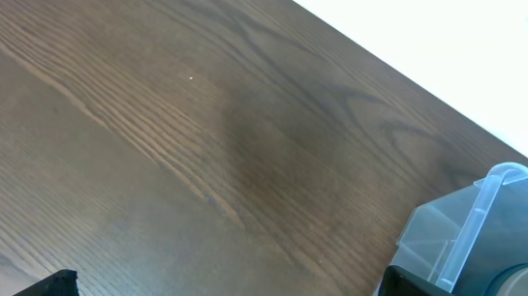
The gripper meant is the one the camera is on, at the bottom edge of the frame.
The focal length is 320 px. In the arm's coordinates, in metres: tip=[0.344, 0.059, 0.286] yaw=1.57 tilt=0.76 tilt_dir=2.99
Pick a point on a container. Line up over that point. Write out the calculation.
Container: at (465, 240)
Going straight down, the gripper lands at: (184, 272)
Error right in the picture ≈ 0.253 m
Error up in the picture ≈ 0.032 m
Picture right, in the arm's axes = (cos(yaw), sin(yaw)) = (cos(1.57), sin(1.57)) = (0.001, 1.000)
Picture up, in the arm's axes = (-sin(yaw), cos(yaw)) = (-1.000, 0.001)
Move = error right · picture right + error up · picture up = 0.253 · (0.001, 1.000) + 0.032 · (-1.000, 0.001) = (-0.032, 0.253) m
Goal = tip + move = (0.344, 0.059) + (-0.032, 0.253) = (0.312, 0.312) m
Distance to move = √((-0.032)² + 0.253²) = 0.255 m
Lined up before the move (within 0.02 m)? 0.255 ≥ 0.02, so no
